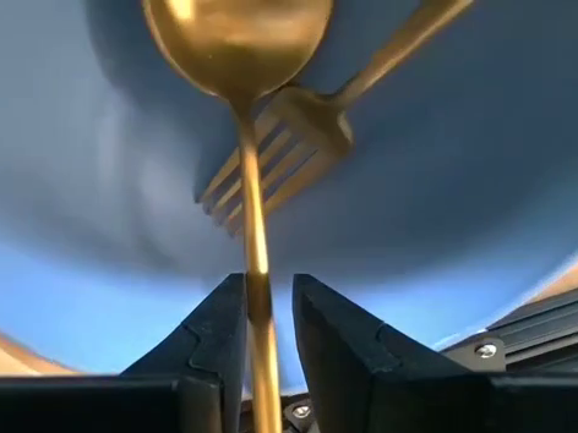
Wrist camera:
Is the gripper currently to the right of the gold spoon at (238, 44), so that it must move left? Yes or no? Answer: Yes
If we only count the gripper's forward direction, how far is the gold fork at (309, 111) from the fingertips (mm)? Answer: To be level with the gold fork at (309, 111), the gripper must still advance 22 millimetres.
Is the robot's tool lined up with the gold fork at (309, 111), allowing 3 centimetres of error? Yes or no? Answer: No
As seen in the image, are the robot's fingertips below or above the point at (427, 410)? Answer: The robot's fingertips appear above the point at (427, 410) in the image.
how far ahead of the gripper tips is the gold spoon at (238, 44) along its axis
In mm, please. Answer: In the gripper's forward direction, the gap from the tips to the gold spoon at (238, 44) measures 17 millimetres.
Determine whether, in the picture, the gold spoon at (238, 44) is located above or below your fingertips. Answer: In the picture, the gold spoon at (238, 44) is above the fingertips.
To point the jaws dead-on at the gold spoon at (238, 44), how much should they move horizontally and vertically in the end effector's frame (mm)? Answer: To line the gripper up with the gold spoon at (238, 44) in its own frame, it should move 10 millimetres left and 62 millimetres up.
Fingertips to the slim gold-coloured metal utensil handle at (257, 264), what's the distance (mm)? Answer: The slim gold-coloured metal utensil handle at (257, 264) lies roughly 10 millimetres from the fingertips.
